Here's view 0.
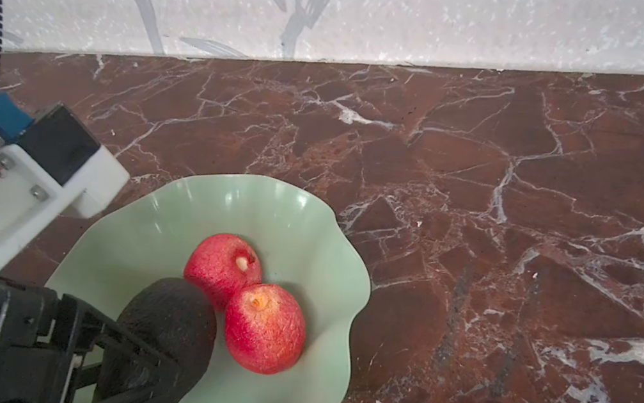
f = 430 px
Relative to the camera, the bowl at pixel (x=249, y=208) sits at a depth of 0.351 m.
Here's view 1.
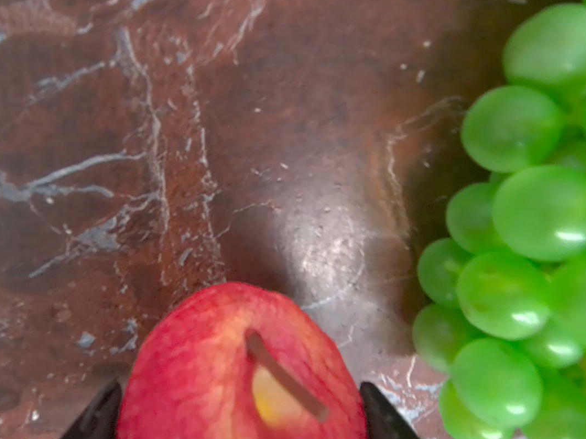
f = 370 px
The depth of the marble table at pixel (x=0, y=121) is 0.076 m.
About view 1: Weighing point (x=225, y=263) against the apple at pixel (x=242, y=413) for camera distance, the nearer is the apple at pixel (x=242, y=413).
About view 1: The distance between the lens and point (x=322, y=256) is 0.113 m.
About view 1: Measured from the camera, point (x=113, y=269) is 0.095 m away.
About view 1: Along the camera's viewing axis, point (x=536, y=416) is 0.101 m out.
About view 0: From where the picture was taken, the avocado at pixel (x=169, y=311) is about 0.258 m away.
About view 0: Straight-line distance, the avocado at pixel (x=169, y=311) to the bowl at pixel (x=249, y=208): 0.114 m.
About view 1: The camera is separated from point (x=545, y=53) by 0.085 m.
